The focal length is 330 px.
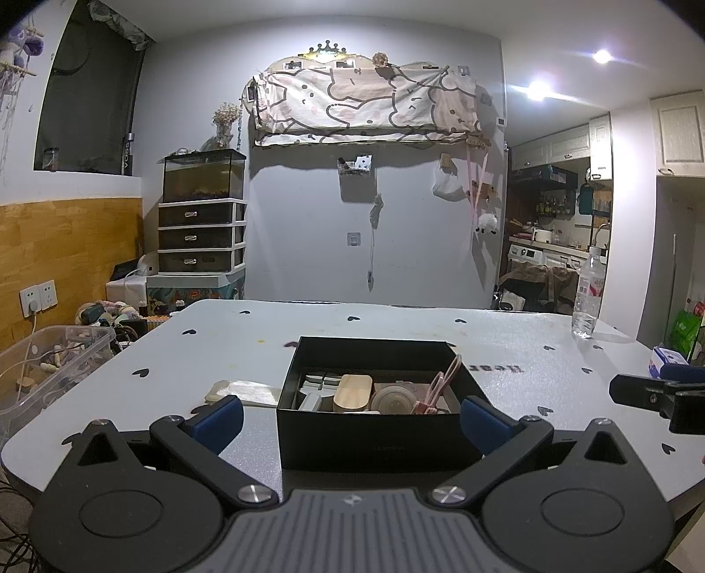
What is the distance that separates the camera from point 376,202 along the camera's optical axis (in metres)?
1.304

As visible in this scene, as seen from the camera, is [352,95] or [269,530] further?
[352,95]

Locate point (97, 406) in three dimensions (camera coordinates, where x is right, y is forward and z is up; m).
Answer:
(-0.328, 0.322, -0.109)

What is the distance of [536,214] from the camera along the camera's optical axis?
3.214 meters

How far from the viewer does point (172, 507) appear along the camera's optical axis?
1.93 inches

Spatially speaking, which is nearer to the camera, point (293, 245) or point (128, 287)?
point (128, 287)

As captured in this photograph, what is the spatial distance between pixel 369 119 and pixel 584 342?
1118 millimetres

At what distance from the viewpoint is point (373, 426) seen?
265 mm

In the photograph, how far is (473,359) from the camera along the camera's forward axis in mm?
543

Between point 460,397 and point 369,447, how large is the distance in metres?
0.139

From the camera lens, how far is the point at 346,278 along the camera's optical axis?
140.2cm

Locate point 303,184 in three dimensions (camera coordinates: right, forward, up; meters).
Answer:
(-0.199, 1.277, 0.570)

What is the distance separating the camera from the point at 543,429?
0.269ft

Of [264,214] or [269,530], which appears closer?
[269,530]

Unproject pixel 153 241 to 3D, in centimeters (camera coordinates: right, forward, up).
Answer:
(-92.5, 131.4, 37.7)

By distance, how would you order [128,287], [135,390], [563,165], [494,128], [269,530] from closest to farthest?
[269,530]
[135,390]
[128,287]
[494,128]
[563,165]

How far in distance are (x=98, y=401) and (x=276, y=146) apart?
3.981 feet

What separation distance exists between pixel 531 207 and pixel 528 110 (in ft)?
5.008

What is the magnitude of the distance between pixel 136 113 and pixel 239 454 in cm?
170.2

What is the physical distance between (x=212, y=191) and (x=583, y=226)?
10.021 ft

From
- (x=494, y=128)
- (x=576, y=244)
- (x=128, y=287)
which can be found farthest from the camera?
(x=576, y=244)

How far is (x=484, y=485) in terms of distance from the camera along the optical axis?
6.2 centimetres

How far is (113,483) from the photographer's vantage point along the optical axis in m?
0.051
